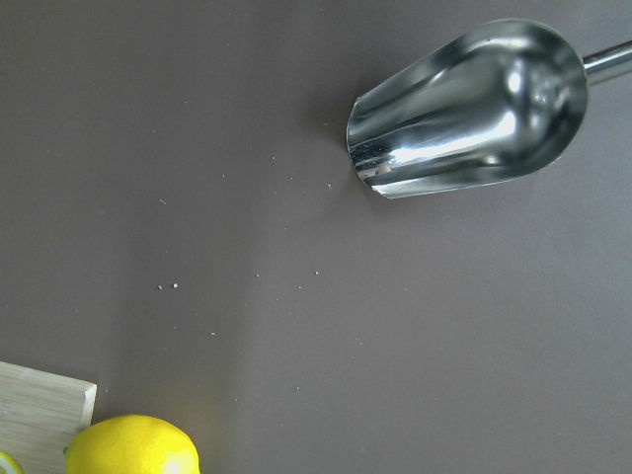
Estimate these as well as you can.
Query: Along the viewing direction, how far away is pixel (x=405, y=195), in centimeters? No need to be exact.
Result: Somewhere near 31cm.
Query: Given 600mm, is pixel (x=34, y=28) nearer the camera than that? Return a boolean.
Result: true
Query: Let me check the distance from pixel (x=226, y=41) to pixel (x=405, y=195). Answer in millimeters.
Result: That's roughly 164mm.
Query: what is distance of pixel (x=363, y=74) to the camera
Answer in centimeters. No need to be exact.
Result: It's 32cm away.
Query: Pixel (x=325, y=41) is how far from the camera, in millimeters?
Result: 320mm.
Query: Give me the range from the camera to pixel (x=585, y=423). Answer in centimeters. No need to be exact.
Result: 34cm, roughly.
